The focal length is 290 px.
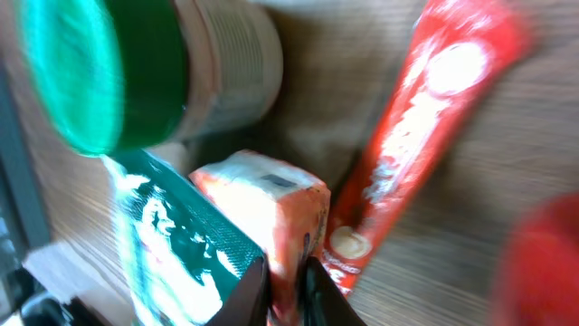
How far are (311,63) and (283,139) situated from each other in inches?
1.65

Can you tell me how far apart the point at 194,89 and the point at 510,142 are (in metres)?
0.114

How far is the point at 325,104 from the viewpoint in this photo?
14.0cm

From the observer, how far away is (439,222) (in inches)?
4.88

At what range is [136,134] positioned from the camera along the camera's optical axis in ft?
0.316

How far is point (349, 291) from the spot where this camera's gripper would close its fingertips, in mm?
73

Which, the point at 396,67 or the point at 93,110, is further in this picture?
the point at 396,67

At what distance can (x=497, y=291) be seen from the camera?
0.118m

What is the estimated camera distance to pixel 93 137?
98 millimetres

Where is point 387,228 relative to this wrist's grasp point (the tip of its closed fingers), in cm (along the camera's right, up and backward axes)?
(4.5, 0.6, -3.4)

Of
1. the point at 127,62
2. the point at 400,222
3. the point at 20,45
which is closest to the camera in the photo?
the point at 127,62

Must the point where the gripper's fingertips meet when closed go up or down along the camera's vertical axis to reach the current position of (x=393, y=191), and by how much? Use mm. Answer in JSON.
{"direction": "up", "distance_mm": 23}

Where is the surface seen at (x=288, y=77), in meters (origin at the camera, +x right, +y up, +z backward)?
(0.001, 0.042, -0.147)

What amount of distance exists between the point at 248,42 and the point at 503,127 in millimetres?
101

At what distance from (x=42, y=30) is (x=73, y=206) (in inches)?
13.34

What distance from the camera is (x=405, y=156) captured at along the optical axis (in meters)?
0.111

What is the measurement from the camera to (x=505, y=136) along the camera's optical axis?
0.104 metres

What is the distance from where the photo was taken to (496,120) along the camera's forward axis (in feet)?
0.342

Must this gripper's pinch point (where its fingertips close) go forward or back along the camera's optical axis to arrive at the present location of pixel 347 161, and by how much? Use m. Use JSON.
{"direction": "forward", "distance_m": 0.046}

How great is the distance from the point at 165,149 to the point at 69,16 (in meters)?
0.141

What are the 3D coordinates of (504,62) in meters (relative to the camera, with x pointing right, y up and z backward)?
(0.067, 0.031, -0.090)

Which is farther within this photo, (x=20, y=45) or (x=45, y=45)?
(x=20, y=45)

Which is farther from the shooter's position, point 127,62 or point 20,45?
point 20,45

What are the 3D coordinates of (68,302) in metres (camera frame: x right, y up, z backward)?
(-0.366, -0.234, -0.486)

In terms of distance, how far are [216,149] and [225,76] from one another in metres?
0.085

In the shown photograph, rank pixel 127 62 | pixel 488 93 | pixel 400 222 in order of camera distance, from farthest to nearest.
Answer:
pixel 400 222 → pixel 488 93 → pixel 127 62

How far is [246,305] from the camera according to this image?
63 millimetres
